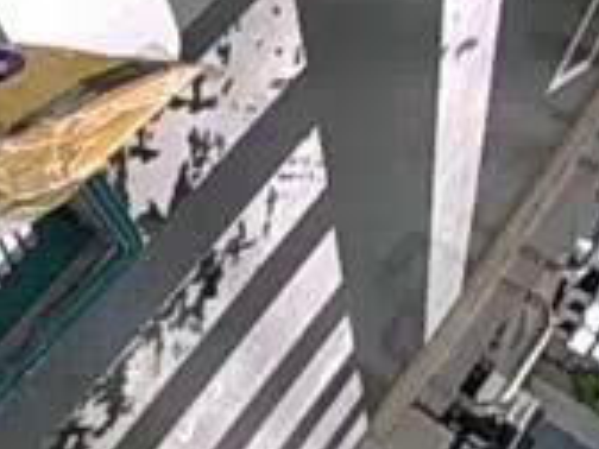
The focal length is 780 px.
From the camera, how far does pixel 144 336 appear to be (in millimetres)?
2416

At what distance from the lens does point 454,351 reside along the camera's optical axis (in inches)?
287.42

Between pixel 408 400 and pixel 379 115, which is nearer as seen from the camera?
pixel 379 115

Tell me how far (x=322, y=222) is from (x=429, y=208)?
4.660ft

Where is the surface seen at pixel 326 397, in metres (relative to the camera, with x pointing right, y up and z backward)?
(0.145, -1.011, -4.662)

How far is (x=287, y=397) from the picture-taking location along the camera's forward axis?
13.072 feet

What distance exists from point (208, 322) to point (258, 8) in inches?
47.25

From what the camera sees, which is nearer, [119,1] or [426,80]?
[119,1]

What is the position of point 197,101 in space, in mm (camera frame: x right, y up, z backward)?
(-270, 325, -2005)

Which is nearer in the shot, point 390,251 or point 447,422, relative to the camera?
point 390,251

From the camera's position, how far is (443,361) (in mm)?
6645

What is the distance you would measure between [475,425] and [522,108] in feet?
14.666

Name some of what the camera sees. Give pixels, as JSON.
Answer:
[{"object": "yellow bag", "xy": [62, 130]}]

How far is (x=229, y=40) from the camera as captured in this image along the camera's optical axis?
1.982 metres

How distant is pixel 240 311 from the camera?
115.58 inches

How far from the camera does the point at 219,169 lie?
226.8 cm

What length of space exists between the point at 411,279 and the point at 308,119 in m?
2.547

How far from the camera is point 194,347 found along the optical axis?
2.762 m
